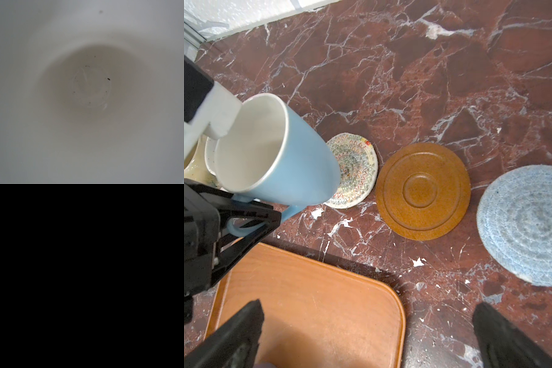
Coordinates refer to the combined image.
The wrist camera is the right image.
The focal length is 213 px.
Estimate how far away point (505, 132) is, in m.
0.234
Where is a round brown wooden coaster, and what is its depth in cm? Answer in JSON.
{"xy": [423, 191], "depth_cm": 25.1}
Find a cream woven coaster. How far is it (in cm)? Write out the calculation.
Pixel: (355, 174)
Opposite edges: (350, 207), (353, 134)
Span in the image = √((353 − 350)² + (207 − 134)²) = 73 px
True span ≈ 10.0 cm
Depth = focal length × true span ÷ span in the image = 213 × 10.0 ÷ 73 = 29.2 cm
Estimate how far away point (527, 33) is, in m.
0.246
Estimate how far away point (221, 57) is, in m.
0.544
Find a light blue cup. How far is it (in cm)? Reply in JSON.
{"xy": [280, 153], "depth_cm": 15.7}
